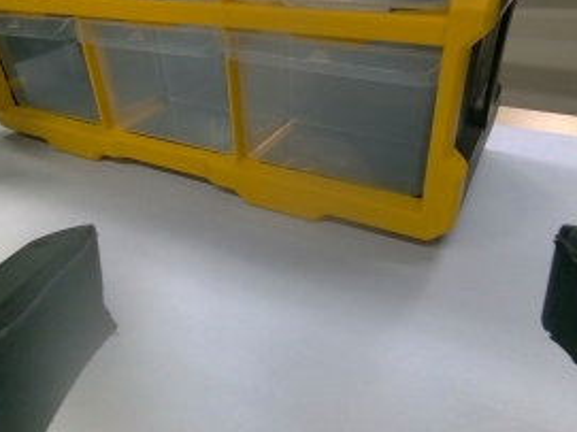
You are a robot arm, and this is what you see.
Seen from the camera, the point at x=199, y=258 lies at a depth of 10.0 inches.
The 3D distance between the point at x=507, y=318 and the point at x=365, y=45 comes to 5.6 inches.
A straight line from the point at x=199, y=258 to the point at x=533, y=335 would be 6.6 inches long.
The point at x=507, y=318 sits 8.3 inches from the camera.
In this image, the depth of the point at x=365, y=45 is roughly 8.6 inches.
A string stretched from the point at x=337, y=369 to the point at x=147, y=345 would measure 3.3 inches.
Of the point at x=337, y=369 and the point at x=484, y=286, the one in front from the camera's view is the point at x=337, y=369.
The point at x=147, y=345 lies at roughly 8.1 inches from the camera.
